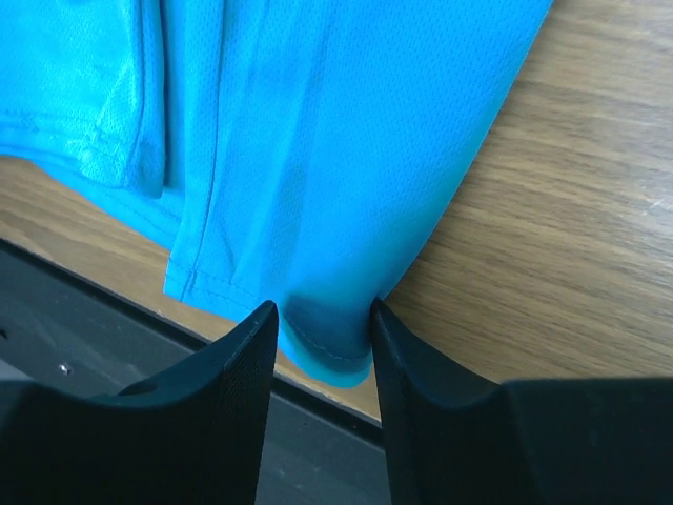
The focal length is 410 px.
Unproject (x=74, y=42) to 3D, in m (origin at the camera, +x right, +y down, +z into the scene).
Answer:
(-0.096, -0.077, 0.148)

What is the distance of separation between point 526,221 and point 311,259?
0.219ft

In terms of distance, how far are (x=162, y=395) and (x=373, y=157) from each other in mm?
79

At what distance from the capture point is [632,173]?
9.9 centimetres

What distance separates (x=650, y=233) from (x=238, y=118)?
0.392 feet

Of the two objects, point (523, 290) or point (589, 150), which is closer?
point (589, 150)

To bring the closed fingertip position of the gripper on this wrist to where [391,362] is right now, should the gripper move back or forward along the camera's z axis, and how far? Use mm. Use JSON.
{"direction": "back", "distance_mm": 60}

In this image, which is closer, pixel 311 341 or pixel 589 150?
pixel 589 150

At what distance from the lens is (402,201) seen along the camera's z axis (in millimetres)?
117

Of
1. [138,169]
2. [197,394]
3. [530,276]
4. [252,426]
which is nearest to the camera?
[197,394]

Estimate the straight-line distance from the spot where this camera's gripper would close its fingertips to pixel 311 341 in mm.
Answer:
13

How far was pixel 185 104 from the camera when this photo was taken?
131 mm

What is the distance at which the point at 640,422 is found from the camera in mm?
32

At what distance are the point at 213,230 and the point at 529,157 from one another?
0.346 ft

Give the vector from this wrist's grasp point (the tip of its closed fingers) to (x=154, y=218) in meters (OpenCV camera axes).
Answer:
(-0.072, -0.035, 0.024)

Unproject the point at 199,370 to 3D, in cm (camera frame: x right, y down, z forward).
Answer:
(-2.9, 2.4, 8.4)

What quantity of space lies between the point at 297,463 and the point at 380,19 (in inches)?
8.29

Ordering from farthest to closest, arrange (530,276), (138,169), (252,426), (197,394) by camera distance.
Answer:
(138,169) > (530,276) > (252,426) > (197,394)

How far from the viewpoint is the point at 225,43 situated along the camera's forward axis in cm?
12.0

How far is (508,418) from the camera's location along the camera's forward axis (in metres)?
0.035

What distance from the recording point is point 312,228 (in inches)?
5.31

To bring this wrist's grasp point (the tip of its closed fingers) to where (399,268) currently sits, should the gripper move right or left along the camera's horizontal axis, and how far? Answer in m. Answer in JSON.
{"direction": "right", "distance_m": 0.025}

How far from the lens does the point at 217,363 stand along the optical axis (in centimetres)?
8.9

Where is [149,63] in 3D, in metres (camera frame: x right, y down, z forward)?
(-0.059, -0.059, 0.127)

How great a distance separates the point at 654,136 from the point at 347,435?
163 millimetres

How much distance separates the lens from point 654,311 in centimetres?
11.1

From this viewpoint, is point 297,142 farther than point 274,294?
No
